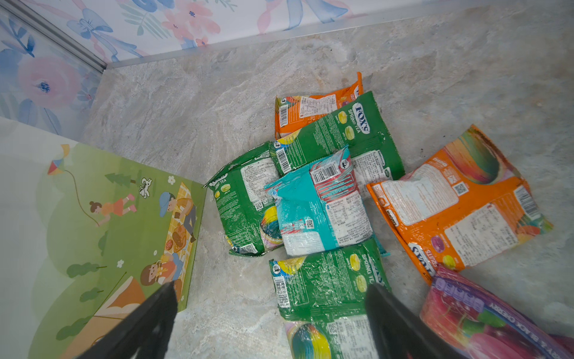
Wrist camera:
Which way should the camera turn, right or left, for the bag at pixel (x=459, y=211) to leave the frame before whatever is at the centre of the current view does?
left
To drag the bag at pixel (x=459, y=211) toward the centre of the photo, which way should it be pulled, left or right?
left
